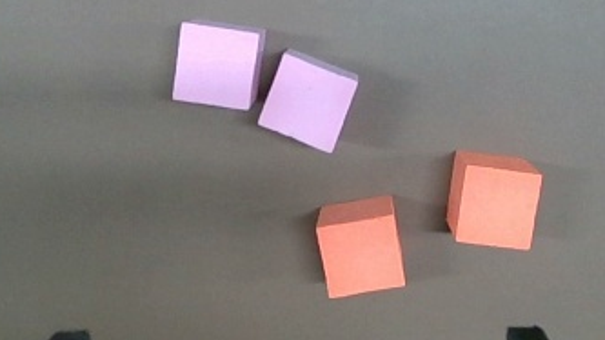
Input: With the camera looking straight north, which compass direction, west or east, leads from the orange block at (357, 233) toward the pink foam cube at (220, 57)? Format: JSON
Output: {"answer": "west"}
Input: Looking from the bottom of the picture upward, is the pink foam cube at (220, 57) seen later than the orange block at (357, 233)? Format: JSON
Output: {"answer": "yes"}
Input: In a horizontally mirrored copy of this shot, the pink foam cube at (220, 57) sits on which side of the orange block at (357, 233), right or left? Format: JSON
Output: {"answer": "right"}
